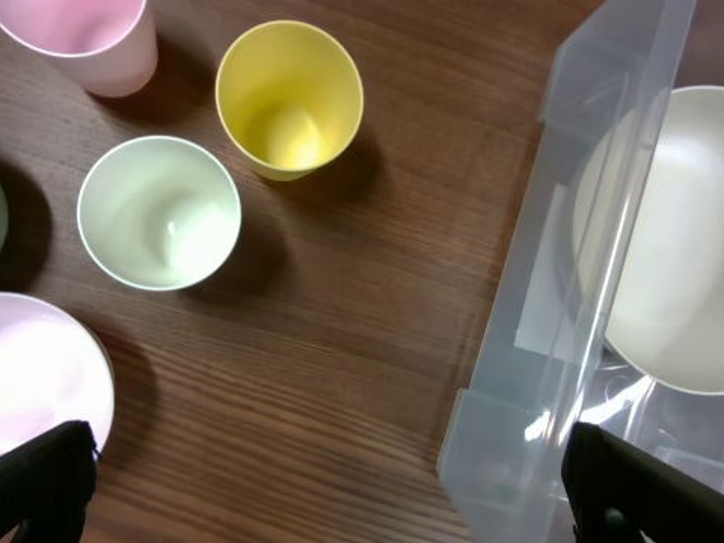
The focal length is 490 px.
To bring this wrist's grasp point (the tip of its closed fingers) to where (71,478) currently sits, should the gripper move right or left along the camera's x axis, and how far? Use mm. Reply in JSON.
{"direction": "left", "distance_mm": 45}

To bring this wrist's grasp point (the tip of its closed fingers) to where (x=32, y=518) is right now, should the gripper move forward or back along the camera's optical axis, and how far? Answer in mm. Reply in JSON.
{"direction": "back", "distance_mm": 19}

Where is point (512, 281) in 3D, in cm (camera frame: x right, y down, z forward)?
(10.5, 0.7, 35.2)

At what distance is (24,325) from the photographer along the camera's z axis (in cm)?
29.1

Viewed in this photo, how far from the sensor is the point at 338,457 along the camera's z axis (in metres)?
0.34

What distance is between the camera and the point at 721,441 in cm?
39.8

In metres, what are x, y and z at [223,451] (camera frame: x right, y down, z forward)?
(-0.092, 0.120, 0.319)

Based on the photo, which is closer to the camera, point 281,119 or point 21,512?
point 21,512

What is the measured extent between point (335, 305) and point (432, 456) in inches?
5.03

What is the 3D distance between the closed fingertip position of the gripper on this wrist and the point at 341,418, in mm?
250

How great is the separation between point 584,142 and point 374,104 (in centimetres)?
13.8

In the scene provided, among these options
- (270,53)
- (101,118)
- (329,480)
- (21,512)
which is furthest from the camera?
(329,480)

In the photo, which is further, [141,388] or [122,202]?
[141,388]

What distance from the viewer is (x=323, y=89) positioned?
298 mm

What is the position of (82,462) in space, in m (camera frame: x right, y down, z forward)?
(-0.052, 0.036, 0.088)

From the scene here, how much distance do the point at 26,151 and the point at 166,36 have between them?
0.12 m

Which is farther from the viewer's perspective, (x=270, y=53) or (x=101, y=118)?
(x=101, y=118)

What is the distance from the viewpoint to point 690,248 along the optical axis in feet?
1.22

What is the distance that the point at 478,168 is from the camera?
1.181 ft

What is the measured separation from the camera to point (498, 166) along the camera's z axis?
0.36m

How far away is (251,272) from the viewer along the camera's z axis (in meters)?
0.33

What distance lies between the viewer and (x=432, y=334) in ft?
1.15

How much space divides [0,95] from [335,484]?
13.18 inches

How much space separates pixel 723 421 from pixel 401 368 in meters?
0.27

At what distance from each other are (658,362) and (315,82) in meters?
0.29

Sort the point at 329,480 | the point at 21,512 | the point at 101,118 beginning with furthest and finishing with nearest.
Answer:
1. the point at 329,480
2. the point at 101,118
3. the point at 21,512

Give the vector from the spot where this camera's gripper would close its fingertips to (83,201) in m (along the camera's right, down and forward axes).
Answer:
(-0.127, -0.068, 0.131)
